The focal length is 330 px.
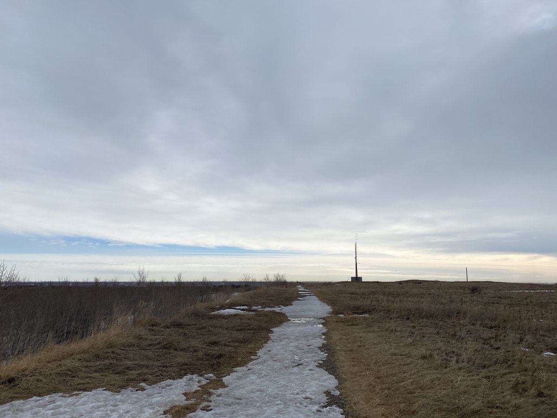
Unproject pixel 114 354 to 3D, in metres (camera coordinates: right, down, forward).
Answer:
(-4.69, 4.16, 9.50)

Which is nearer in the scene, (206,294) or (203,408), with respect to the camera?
(203,408)

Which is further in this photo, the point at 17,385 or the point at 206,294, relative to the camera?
the point at 206,294

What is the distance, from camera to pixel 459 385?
6.95 m

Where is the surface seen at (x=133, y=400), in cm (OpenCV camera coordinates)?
(-281, 371, 646)

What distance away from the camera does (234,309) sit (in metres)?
23.1

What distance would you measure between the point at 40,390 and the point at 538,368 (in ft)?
36.8

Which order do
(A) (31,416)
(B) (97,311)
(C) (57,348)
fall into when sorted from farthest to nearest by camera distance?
1. (B) (97,311)
2. (C) (57,348)
3. (A) (31,416)

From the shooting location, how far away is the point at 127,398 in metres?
6.53

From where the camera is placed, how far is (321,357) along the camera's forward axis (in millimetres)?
10312

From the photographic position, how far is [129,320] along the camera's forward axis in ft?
50.4

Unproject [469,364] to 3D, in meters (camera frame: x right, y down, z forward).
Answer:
(4.95, 4.03, 8.59)

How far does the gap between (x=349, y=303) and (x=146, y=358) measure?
20537mm

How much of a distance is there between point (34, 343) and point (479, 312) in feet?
78.1

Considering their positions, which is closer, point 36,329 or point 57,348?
point 57,348

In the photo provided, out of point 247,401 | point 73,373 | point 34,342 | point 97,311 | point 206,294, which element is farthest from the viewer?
point 206,294

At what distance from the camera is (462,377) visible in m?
7.42

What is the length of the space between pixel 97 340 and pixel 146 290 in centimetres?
4835

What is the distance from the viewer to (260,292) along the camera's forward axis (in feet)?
145

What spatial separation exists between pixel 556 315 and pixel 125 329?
22547 mm

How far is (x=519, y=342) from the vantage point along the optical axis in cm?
1155

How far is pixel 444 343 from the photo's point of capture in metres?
11.4

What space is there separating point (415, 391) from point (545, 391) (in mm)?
2318
